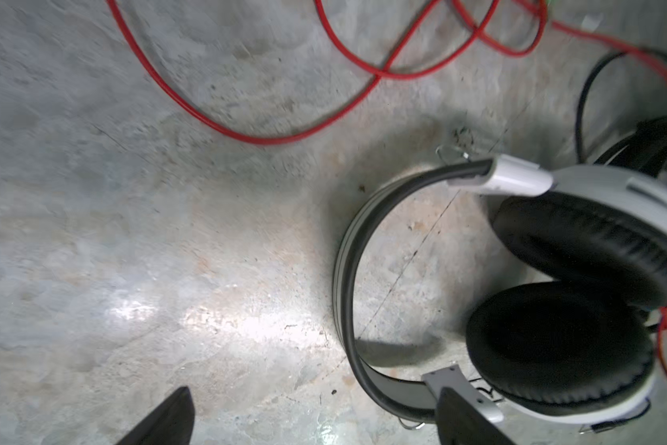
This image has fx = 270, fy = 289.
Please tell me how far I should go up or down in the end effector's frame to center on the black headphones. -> 3.0 cm up
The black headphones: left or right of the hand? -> right
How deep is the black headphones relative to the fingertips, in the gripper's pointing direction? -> 6.9 cm
